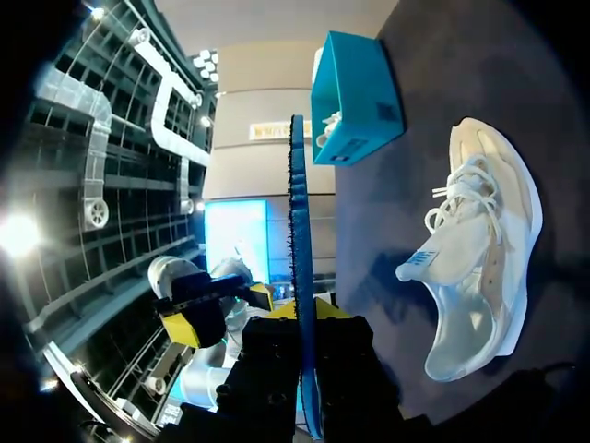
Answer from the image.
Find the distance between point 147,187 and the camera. approximately 399.0 centimeters
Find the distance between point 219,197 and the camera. approximately 186.4 centimeters
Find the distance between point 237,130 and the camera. approximately 201.5 centimeters
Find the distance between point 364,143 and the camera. approximately 42.9 centimeters
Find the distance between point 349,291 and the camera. approximately 75.2 centimeters
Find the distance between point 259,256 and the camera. approximately 183.0 centimeters
